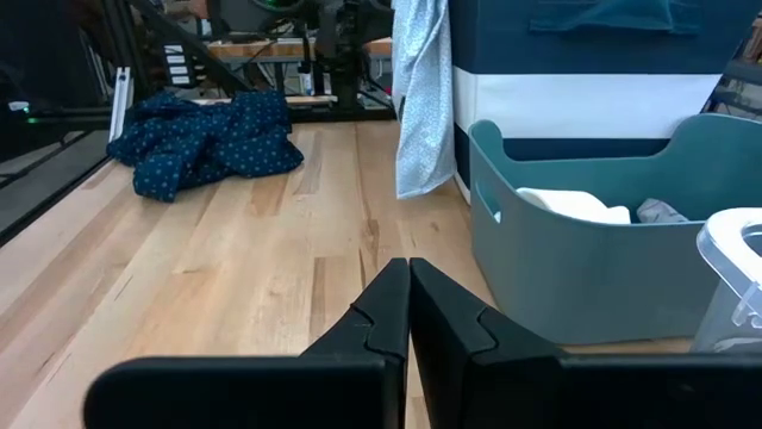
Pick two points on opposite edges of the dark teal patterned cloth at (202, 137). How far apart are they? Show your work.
Actual size ≈ 25.5 cm
Opposite edges: (118, 159), (289, 116)
Apparent size = √((289 − 118)² + (159 − 116)²) = 176 px
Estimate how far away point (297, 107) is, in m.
0.732
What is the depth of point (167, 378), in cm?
3.3
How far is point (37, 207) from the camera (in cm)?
45.3
